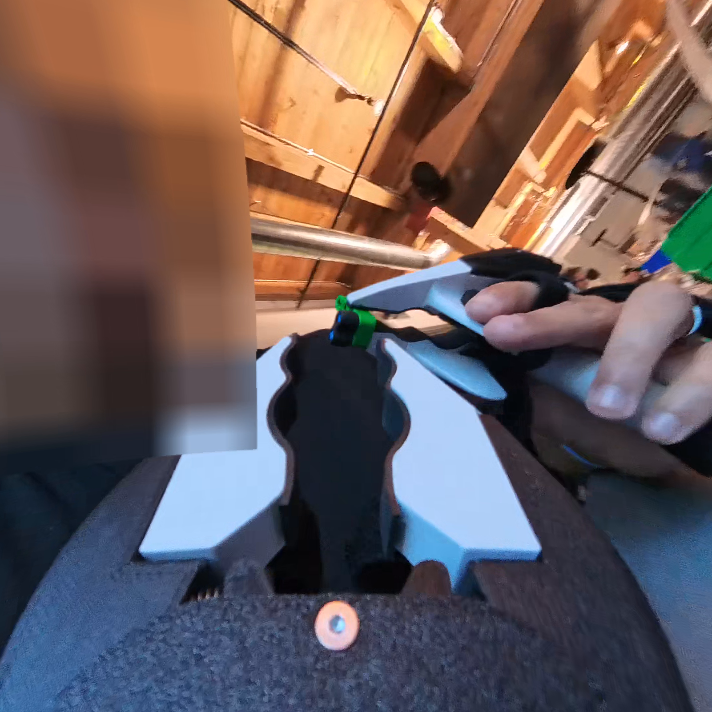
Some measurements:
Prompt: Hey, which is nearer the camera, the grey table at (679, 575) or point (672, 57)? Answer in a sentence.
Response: Of the grey table at (679, 575) and point (672, 57), the lower depth value goes to the grey table at (679, 575).

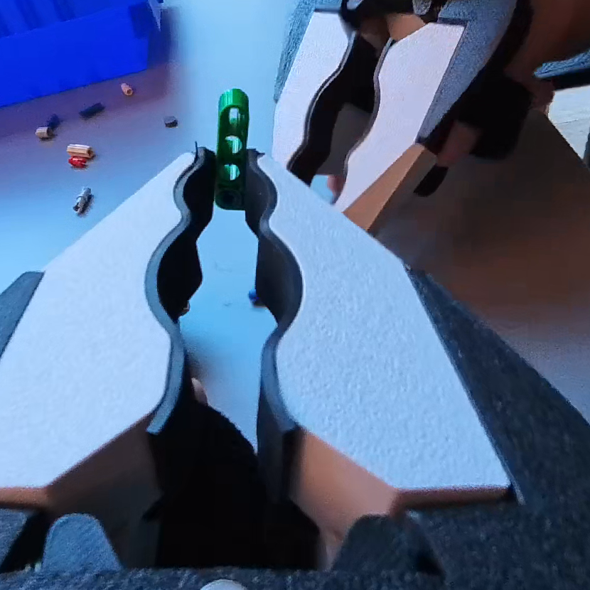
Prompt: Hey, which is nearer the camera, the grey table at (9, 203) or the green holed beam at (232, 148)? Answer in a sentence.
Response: Of the grey table at (9, 203) and the green holed beam at (232, 148), the lower depth value goes to the green holed beam.

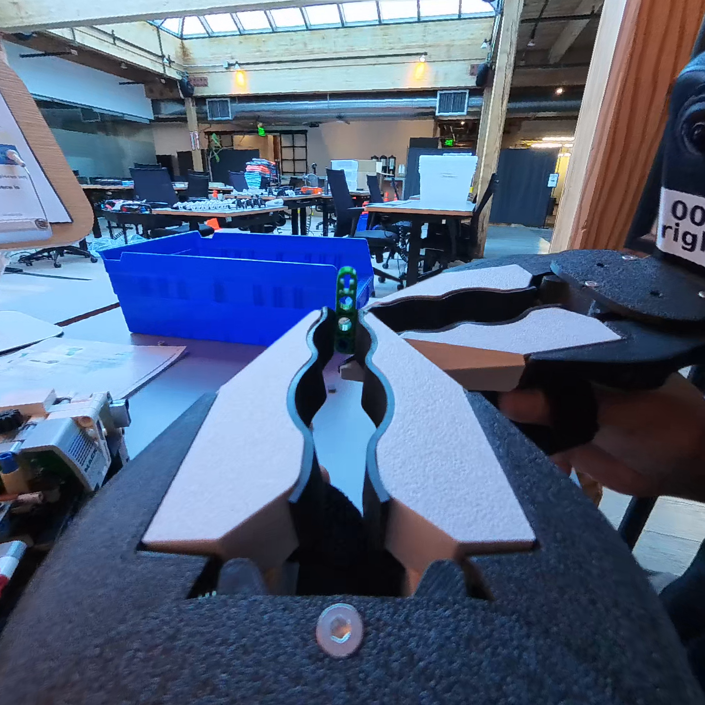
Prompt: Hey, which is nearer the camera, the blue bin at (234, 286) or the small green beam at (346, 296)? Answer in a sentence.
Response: Of the blue bin at (234, 286) and the small green beam at (346, 296), the lower depth value goes to the small green beam.

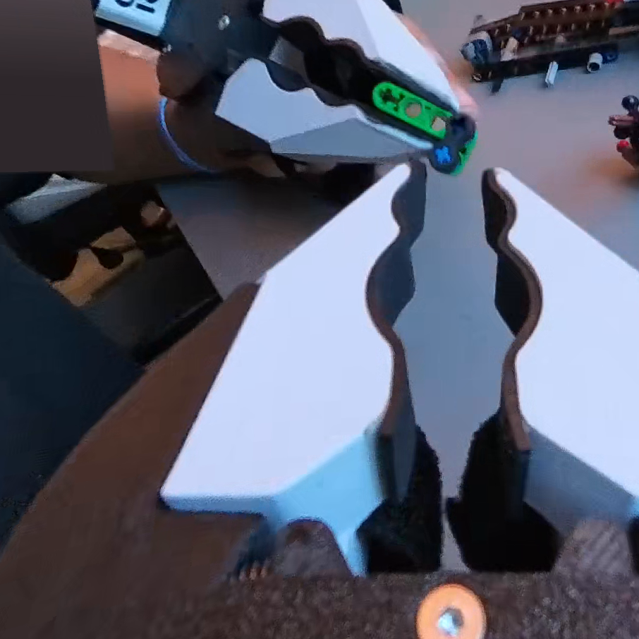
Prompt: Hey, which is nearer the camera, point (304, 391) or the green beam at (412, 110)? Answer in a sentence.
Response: Of point (304, 391) and the green beam at (412, 110), the lower depth value goes to point (304, 391).

